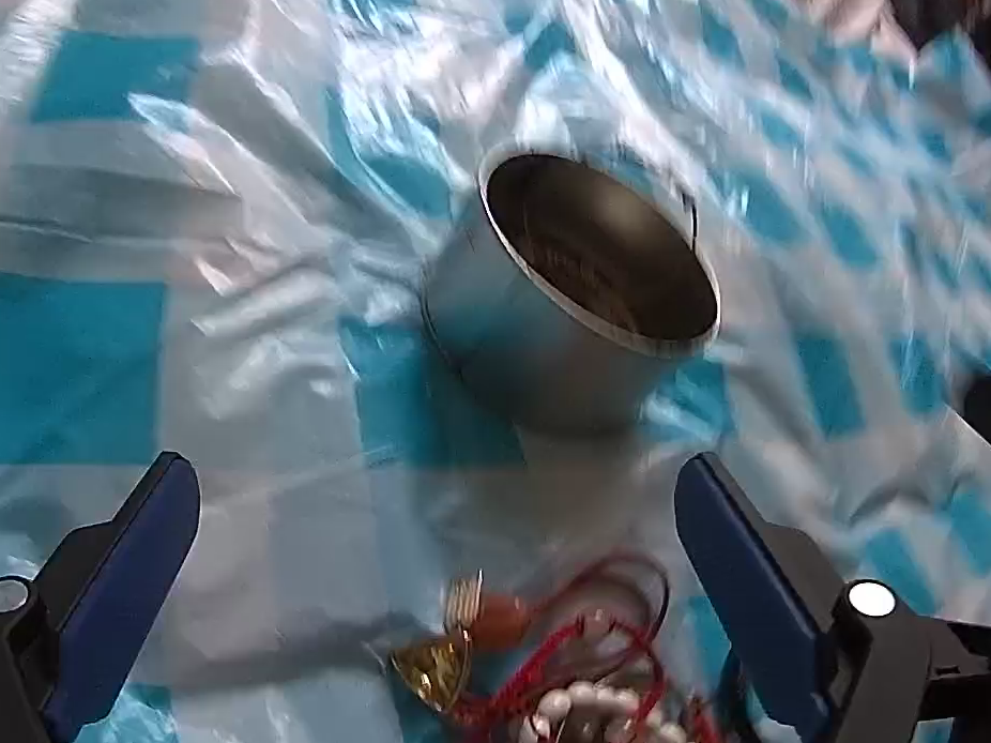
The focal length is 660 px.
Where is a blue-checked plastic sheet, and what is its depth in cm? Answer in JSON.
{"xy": [36, 124], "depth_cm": 18.2}
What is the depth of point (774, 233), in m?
0.34
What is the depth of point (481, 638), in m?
0.16
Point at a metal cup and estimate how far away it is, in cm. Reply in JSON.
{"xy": [565, 351], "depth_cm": 19.0}
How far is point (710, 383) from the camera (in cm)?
25.8
